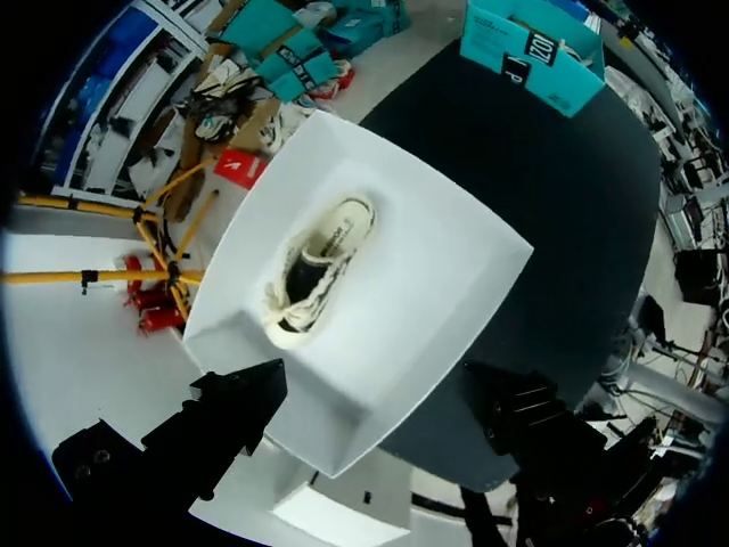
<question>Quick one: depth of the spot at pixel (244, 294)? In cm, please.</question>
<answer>38.3 centimetres</answer>
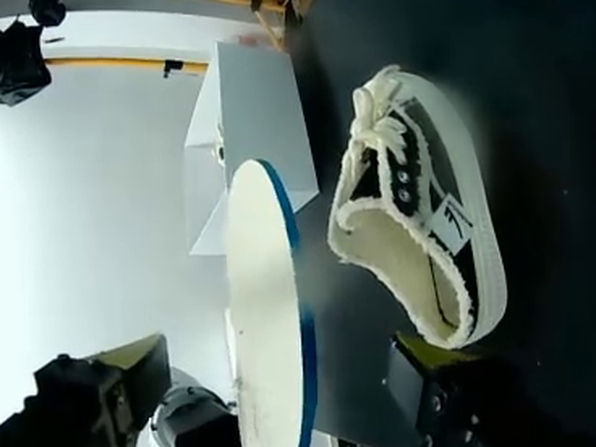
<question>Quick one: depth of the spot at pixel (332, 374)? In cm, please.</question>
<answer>47.0 centimetres</answer>
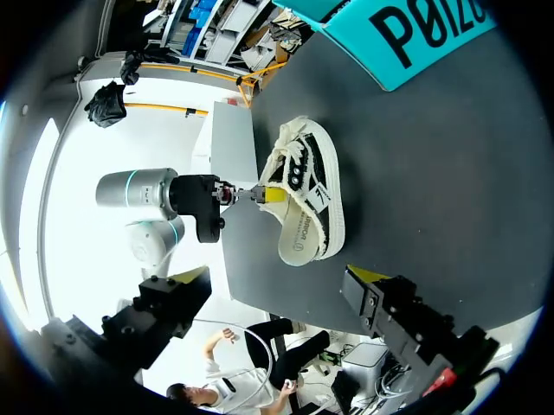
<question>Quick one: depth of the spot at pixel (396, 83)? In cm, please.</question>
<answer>17.8 centimetres</answer>
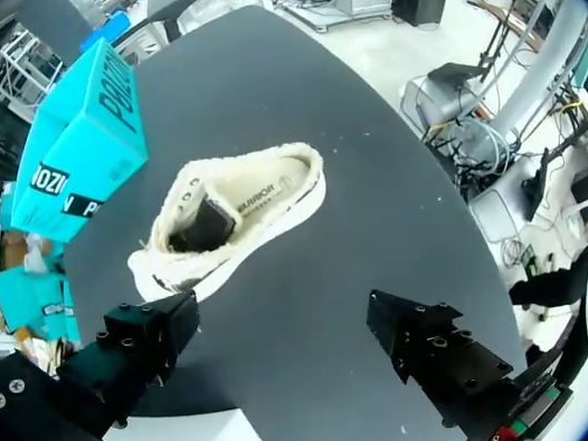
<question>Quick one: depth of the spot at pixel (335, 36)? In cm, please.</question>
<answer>133.3 centimetres</answer>
